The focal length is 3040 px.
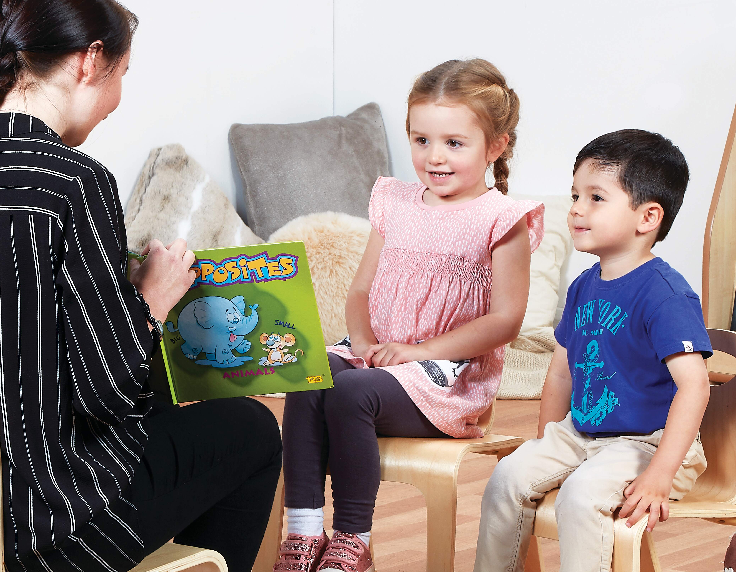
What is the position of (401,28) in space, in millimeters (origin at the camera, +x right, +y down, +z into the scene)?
(108, -830, 9844)

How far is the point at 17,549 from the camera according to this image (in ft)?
10.4

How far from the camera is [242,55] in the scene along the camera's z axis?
955 cm

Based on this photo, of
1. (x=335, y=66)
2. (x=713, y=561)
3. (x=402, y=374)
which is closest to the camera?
(x=402, y=374)

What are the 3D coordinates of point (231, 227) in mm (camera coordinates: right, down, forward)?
(-404, -175, 9017)

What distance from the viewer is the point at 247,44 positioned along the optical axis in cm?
959

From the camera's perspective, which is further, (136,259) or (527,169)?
(527,169)

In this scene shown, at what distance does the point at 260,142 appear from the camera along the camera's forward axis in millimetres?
9332

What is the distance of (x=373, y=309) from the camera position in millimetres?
4980

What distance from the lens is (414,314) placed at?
4.85m

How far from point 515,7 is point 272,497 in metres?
5.70

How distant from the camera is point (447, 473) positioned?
4.47m

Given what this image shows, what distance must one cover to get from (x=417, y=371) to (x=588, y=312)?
35cm

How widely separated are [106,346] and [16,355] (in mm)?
98

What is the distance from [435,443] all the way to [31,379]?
1485 mm

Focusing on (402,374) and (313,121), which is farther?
(313,121)

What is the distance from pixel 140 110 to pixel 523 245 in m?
4.30

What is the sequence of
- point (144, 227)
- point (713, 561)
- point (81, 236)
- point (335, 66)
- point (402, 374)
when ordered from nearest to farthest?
1. point (81, 236)
2. point (402, 374)
3. point (713, 561)
4. point (144, 227)
5. point (335, 66)

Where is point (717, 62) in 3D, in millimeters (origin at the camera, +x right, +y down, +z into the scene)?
(977, -624, 8519)

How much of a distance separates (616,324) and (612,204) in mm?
175

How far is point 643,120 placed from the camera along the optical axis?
8807mm

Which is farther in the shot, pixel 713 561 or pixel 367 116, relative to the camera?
pixel 367 116

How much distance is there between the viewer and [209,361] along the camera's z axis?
3.77 m
